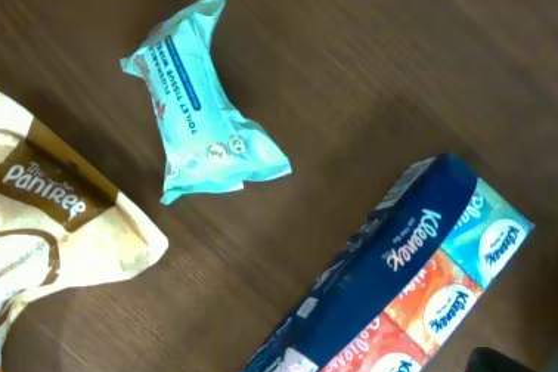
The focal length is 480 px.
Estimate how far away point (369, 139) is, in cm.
34.7
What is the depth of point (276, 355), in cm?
28.2
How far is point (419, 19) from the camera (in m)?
0.362
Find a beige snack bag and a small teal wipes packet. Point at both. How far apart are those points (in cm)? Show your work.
Beige snack bag: at (56, 235), depth ≈ 27.1 cm
Small teal wipes packet: at (220, 148), depth ≈ 28.2 cm
Difference in the image plane ≈ 10.5 cm
Depth difference = 28.2 − 27.1 = 1.1 cm
Straight-line distance = √(difference in the image plane² + depth difference²) = √(10.5² + 1.1²) = 10.6 cm
